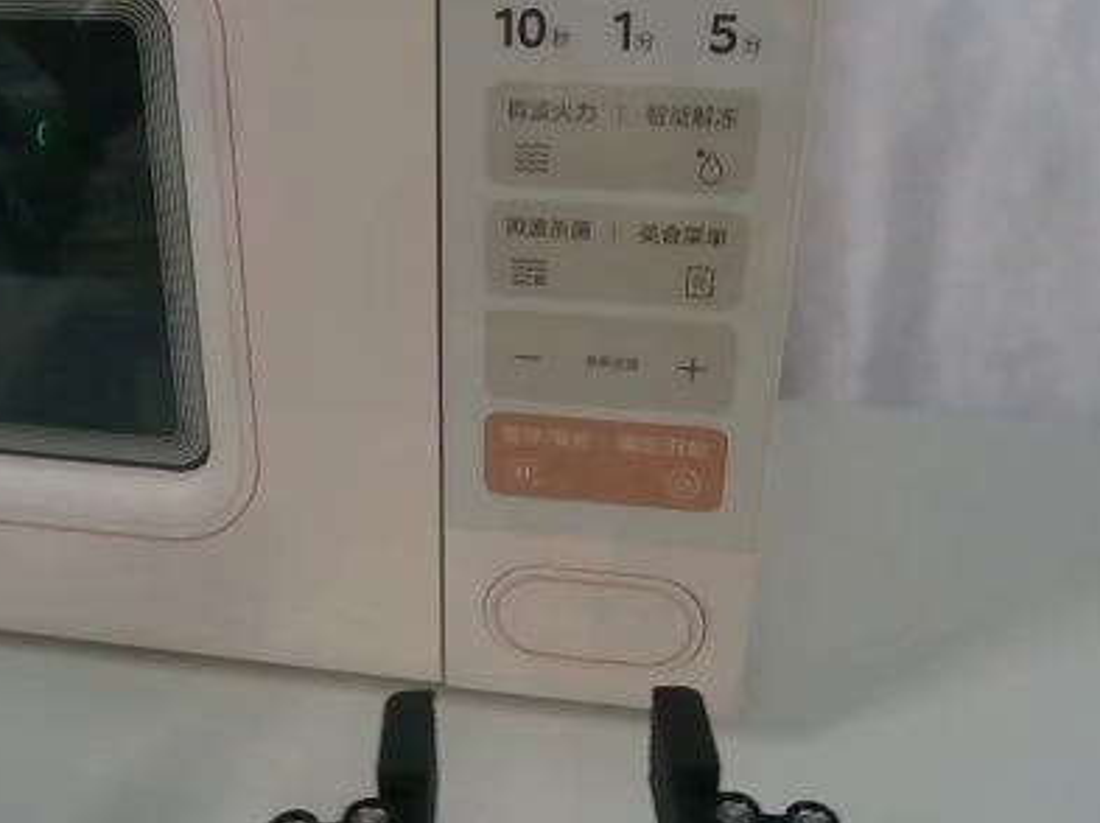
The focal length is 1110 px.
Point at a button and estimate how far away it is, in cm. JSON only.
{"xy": [594, 620], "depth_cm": 28.9}
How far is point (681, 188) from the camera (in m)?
0.24
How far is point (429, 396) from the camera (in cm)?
27.1
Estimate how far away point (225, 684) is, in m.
0.32
